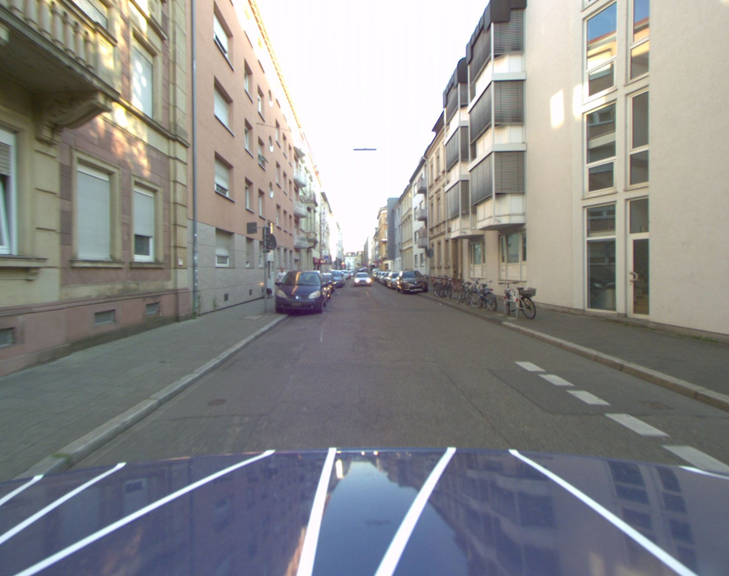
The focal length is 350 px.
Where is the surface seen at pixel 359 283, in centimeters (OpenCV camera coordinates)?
(-78, -53, 3664)

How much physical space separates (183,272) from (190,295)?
3.14 ft

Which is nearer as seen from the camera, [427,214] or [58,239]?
[58,239]

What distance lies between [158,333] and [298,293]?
16.3 ft

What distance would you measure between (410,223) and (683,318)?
38131mm

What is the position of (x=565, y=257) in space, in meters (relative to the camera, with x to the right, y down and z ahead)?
(6.44, -1.01, 12.11)

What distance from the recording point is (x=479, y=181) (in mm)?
16298

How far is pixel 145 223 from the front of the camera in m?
8.31

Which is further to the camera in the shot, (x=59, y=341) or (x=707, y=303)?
(x=707, y=303)

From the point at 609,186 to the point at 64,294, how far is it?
1566 centimetres

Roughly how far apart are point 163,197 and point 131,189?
146cm

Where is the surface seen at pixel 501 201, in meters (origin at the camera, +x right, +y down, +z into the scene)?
(5.49, -3.55, 14.85)

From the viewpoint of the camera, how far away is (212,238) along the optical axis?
11745mm

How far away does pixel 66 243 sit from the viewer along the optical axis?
18.8 feet

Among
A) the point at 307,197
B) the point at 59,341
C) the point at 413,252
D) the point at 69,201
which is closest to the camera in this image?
the point at 59,341

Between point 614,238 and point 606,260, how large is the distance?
7.73ft

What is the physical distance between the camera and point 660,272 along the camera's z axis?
8.56m

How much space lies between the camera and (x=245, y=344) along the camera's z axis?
7.93 m

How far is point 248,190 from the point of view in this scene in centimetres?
1653

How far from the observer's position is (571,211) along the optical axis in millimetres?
11734

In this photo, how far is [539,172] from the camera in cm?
1350

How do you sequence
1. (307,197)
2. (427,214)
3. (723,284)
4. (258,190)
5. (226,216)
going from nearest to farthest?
(723,284) → (226,216) → (258,190) → (427,214) → (307,197)
